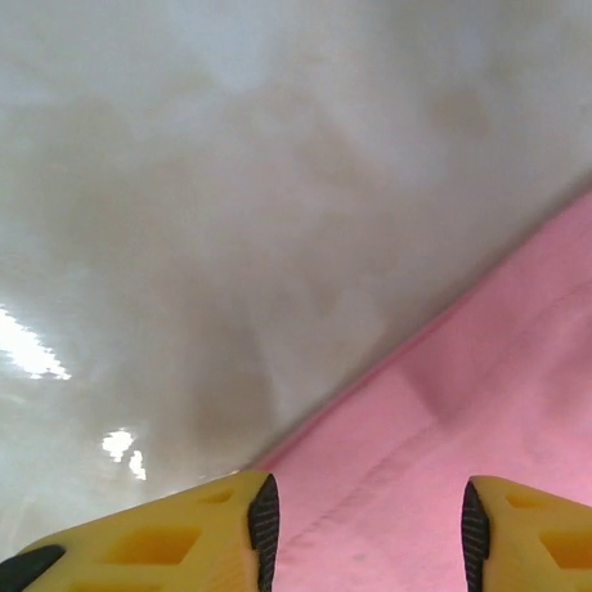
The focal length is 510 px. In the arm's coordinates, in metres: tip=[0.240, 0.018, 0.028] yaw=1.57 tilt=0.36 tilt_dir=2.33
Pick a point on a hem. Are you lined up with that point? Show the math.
Hem: at (550, 273)
Spot straight below the gripper: (350, 453)
Offset right in the picture: about 0.045 m
Offset up in the picture: about 0.038 m
Picture right, in the arm's axes = (cos(yaw), sin(yaw)) = (cos(1.57), sin(1.57)) = (0.001, 1.000)
Picture up, in the arm's axes = (-sin(yaw), cos(yaw)) = (-1.000, 0.001)
Move = offset right * picture right + offset up * picture up = 0.045 * (0.001, 1.000) + 0.038 * (-1.000, 0.001) = (-0.038, 0.045) m
New position = tip + move = (0.240, 0.018) + (-0.038, 0.045) = (0.202, 0.063) m
Distance to move = sqrt((-0.038)^2 + 0.045^2) = 0.059 m
Lined up (within 0.02 m)? 0.059 >= 0.02, so no
